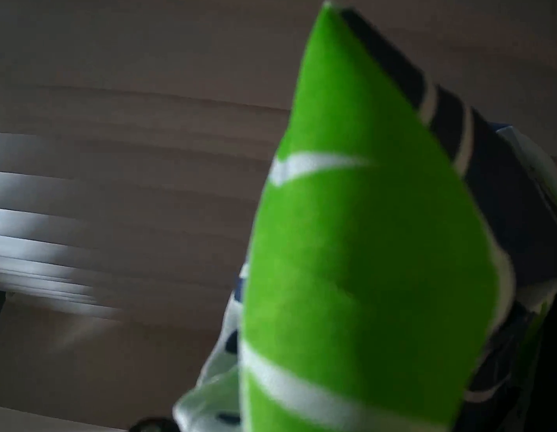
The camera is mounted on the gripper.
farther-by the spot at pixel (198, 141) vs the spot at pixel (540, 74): 0.27 metres
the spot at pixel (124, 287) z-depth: 1.79 metres
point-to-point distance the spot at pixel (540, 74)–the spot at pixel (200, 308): 1.69 metres
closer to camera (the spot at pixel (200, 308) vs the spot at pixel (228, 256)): the spot at pixel (228, 256)
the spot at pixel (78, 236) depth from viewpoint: 1.42 metres
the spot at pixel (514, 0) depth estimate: 0.59 metres
